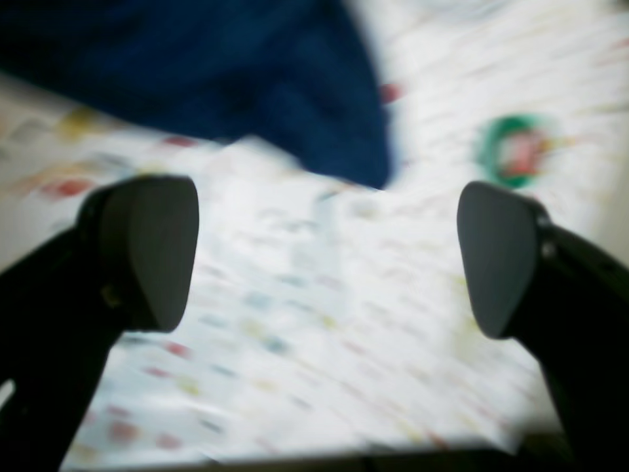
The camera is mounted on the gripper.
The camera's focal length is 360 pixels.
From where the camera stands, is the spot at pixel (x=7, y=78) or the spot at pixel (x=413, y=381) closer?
the spot at pixel (x=7, y=78)
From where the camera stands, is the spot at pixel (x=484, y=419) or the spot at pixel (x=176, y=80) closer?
the spot at pixel (x=176, y=80)
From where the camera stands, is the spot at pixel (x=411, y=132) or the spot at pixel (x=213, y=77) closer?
the spot at pixel (x=213, y=77)
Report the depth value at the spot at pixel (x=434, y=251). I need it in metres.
0.282m
